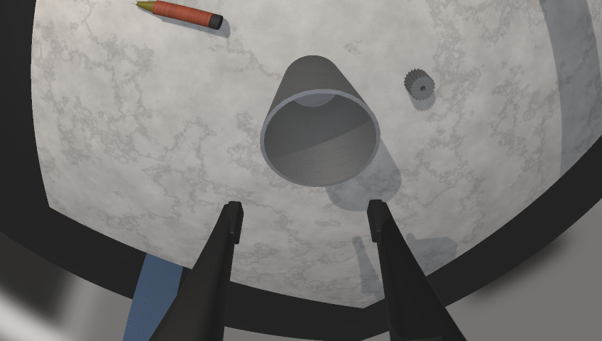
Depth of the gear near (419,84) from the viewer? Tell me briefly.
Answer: That's 25.3 cm.
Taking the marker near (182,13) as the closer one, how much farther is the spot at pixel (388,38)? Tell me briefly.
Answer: Looks like 3.6 cm.
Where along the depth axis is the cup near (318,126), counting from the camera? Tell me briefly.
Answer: The cup near (318,126) sits about 26.8 cm away.
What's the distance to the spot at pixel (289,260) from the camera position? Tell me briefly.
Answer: Looks like 52.3 cm.
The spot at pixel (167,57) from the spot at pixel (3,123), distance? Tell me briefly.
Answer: About 240.0 cm.
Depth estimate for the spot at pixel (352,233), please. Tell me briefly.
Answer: It's roughly 46.3 cm from the lens.
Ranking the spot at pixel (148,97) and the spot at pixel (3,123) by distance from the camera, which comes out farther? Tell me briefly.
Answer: The spot at pixel (3,123), it's more distant.
